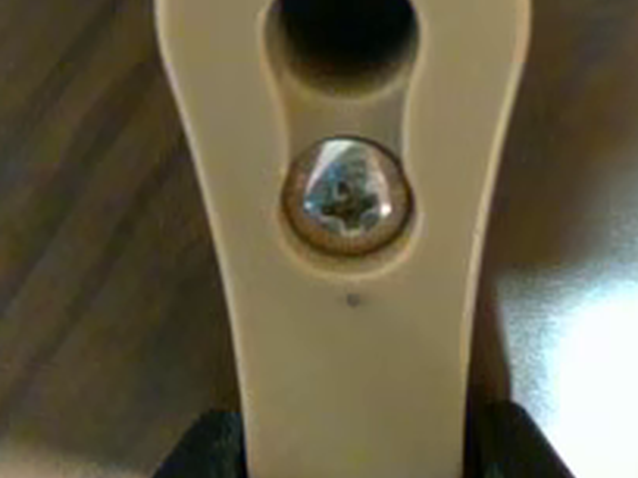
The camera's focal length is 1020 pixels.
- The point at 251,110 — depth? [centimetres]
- ~7.4 centimetres.
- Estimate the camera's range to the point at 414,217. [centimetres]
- ~7.7 centimetres.
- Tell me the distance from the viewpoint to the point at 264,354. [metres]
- ~0.082 metres.
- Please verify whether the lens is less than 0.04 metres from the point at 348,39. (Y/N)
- N.
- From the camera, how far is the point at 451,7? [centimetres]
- ~7.0 centimetres.
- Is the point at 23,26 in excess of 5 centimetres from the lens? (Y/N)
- Y.
